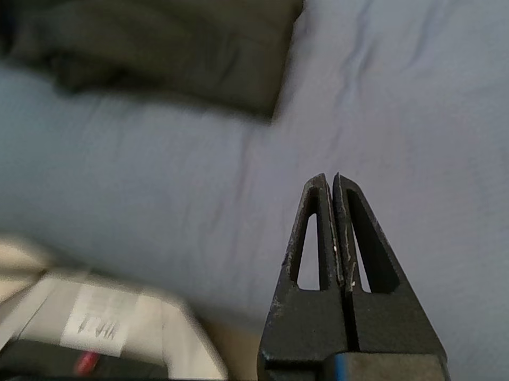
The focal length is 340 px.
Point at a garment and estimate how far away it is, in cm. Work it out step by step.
Location: (200, 48)
Endpoints: (5, 58), (286, 58)
Size in the image = 286 - 5 = 281 px
True size ~ 25.0 cm
Distance from the camera = focal length * true size / size in the image = 340 * 25.0 / 281 = 30.2 cm
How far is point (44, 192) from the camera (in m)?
0.315
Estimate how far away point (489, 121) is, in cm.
29.7
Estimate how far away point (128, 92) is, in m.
0.324
